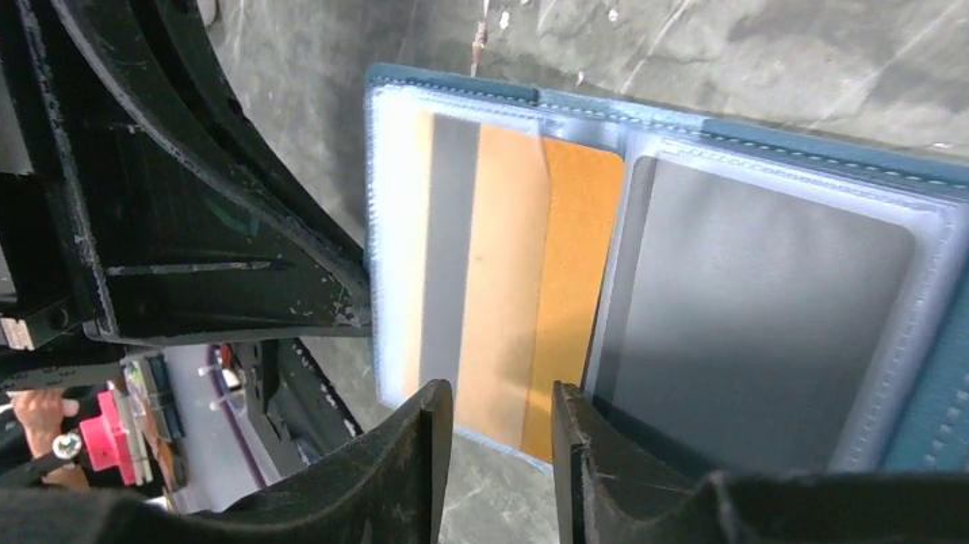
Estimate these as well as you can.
### Sideways distance, fingertips to the grey credit card @ 766,311 (inches)? Roughly is fine.
right by 2

### How far away is the orange-and-grey striped card @ 509,284 from the hand's fingertips (inches)? Roughly is fine. Just the number.
1

